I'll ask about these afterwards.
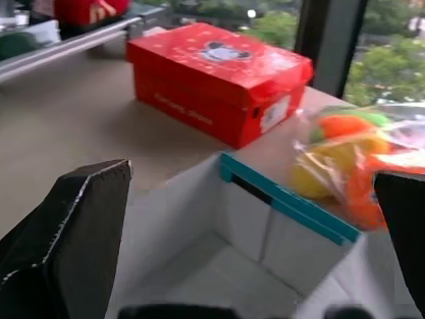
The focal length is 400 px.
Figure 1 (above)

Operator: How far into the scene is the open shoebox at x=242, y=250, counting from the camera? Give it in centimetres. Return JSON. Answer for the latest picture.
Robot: {"answer_cm": 33.8}
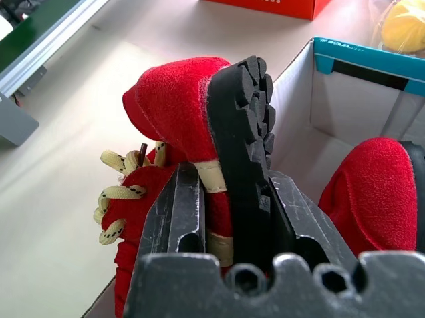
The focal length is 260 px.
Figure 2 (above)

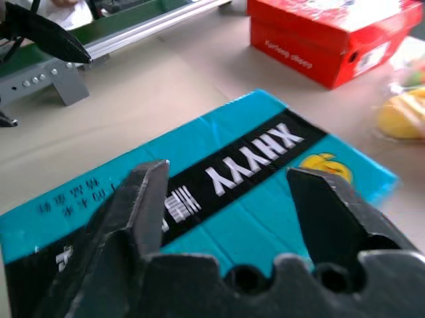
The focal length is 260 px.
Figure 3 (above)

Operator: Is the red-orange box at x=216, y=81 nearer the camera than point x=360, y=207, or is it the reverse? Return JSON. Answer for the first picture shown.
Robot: {"answer": "point x=360, y=207"}
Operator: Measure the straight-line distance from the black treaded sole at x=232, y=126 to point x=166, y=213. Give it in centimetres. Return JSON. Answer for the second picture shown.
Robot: {"answer_cm": 2.8}
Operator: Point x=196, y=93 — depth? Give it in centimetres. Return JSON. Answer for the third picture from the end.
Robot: {"answer_cm": 52.1}
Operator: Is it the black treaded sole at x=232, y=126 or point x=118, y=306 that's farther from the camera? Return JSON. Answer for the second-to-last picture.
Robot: {"answer": "point x=118, y=306"}
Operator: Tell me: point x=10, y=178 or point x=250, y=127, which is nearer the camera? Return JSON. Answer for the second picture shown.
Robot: {"answer": "point x=250, y=127"}
